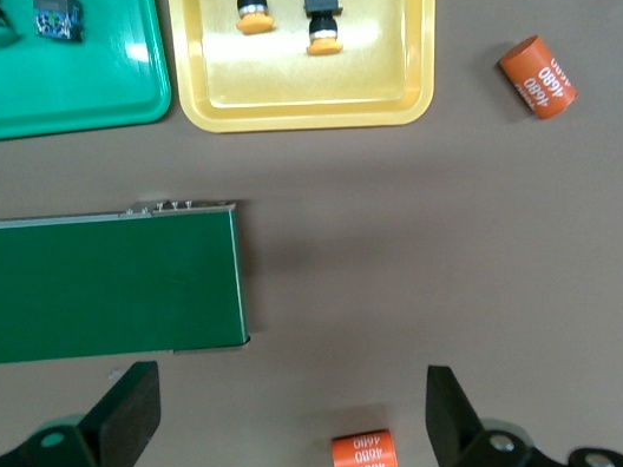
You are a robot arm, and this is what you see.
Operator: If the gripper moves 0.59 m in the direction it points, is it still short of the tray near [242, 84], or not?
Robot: nope
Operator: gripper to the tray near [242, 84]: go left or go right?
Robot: From what I can see, left.
